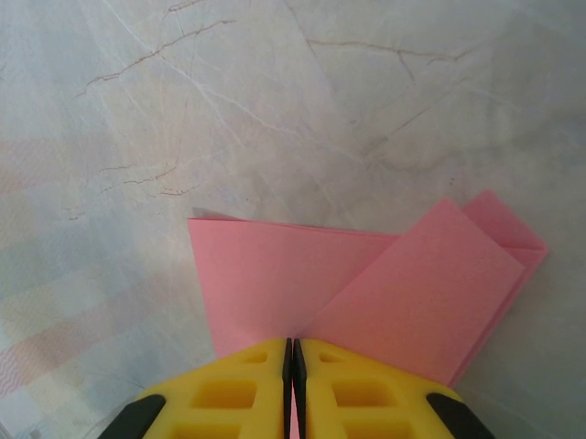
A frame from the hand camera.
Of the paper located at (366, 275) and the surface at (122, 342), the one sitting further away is the surface at (122, 342).
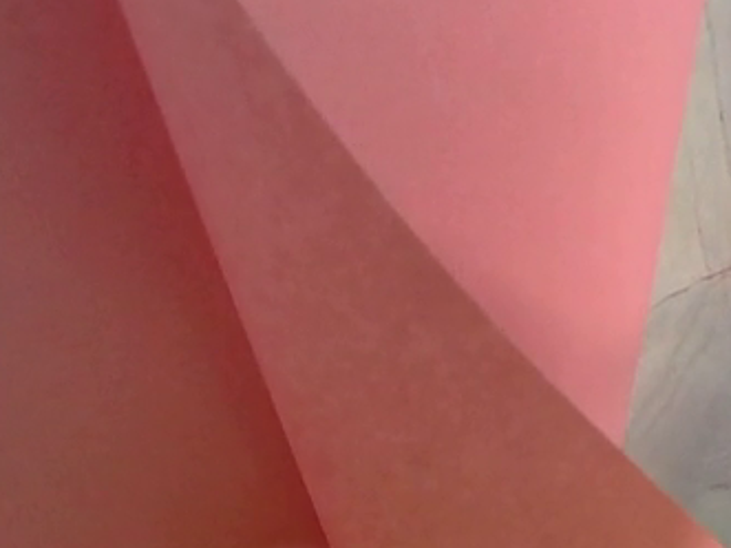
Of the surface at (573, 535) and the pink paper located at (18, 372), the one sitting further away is the surface at (573, 535).
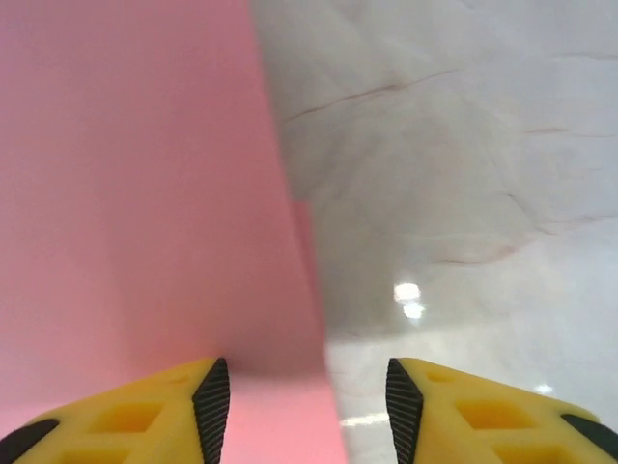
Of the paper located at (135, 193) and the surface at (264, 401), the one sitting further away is the surface at (264, 401).
